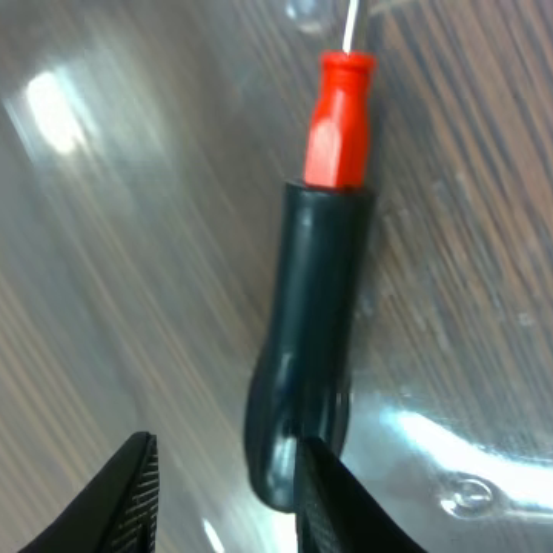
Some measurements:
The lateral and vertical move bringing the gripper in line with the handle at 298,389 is 0.016 m to the right and 0.004 m up.
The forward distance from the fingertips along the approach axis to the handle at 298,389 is 0.016 m.
